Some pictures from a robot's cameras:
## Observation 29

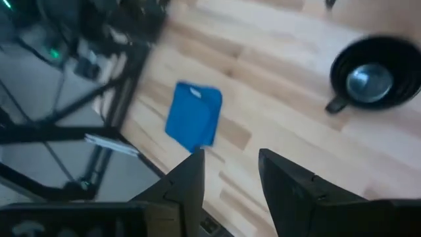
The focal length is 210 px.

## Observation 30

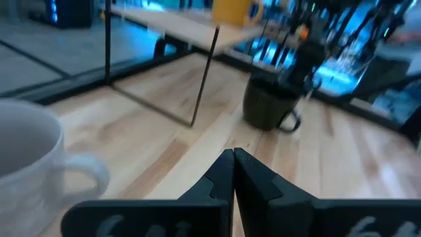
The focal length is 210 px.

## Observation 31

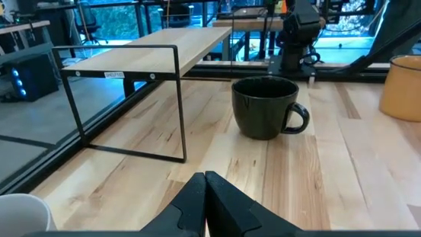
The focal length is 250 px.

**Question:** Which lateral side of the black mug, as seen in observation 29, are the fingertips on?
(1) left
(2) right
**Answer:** (1)

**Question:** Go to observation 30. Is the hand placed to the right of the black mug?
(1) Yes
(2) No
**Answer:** (2)

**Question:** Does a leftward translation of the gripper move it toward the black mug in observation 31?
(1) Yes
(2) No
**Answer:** (2)

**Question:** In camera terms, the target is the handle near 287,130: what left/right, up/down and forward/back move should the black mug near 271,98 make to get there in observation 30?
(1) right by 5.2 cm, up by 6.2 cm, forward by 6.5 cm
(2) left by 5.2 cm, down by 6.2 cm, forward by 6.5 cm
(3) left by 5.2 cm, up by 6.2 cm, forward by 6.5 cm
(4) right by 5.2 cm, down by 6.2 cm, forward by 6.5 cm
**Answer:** (4)

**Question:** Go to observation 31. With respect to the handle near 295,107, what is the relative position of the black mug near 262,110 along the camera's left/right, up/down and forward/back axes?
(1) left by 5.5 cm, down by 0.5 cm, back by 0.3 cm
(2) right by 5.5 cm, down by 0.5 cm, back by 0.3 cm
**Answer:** (1)

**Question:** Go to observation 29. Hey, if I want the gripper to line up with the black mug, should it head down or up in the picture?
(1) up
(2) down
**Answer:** (1)

